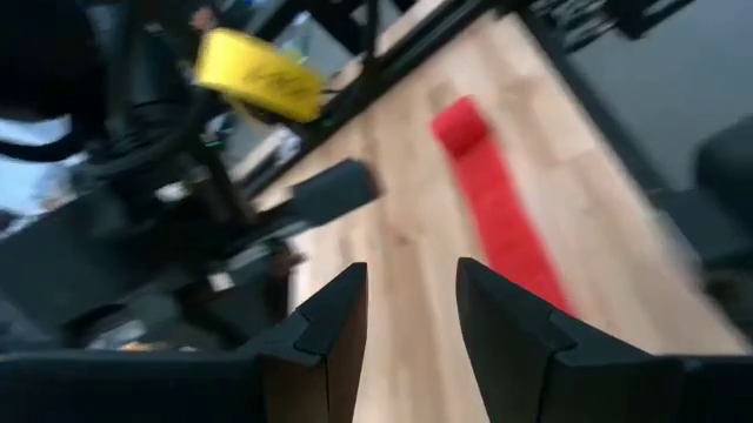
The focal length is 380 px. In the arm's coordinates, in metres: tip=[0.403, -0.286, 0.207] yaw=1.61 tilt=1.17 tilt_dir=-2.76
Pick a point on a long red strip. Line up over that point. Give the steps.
Long red strip: pixel (513, 248)
Where the gripper would land: (608, 414)
Gap right in the picture: about -0.028 m
Gap up in the picture: about 0.134 m
Picture right, in the arm's axes = (cos(yaw), sin(yaw)) = (cos(1.61), sin(1.61)) = (-0.039, 0.999)
Picture up, in the arm's axes = (-sin(yaw), cos(yaw)) = (-0.999, -0.039)
Move = gap right * picture right + gap up * picture up = -0.028 * (-0.039, 0.999) + 0.134 * (-0.999, -0.039) = (-0.133, -0.033) m
New position = tip + move = (0.403, -0.286) + (-0.133, -0.033) = (0.270, -0.319) m
Length of the move = sqrt((-0.133)^2 + (-0.033)^2) = 0.137 m
Lined up to begin with (within 0.02 m)? 0.137 >= 0.02, so no
